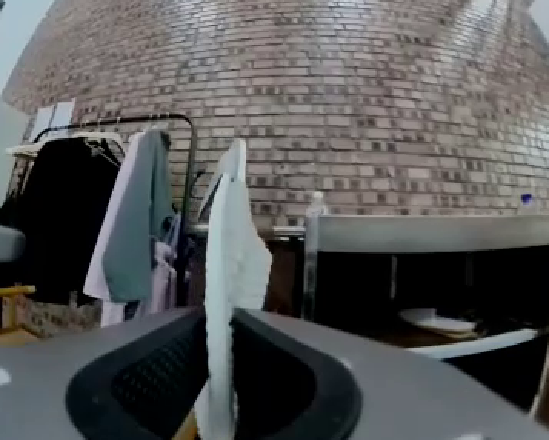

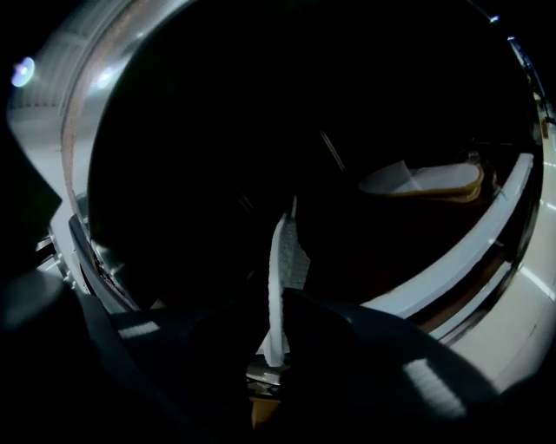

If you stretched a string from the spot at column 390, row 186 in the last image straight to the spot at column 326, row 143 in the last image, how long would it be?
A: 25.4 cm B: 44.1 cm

A

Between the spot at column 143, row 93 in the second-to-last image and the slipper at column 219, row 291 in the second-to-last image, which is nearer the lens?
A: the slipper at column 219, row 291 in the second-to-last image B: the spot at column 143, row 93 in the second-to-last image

A

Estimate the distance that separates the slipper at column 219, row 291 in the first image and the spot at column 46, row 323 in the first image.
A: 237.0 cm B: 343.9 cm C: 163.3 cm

C

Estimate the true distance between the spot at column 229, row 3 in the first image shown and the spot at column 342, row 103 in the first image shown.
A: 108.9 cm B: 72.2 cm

A

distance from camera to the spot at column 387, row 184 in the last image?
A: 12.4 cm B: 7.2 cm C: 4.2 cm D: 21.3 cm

D

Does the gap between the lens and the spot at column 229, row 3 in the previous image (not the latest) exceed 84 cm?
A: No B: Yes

B

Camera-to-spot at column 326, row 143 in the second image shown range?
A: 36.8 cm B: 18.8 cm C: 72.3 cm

A

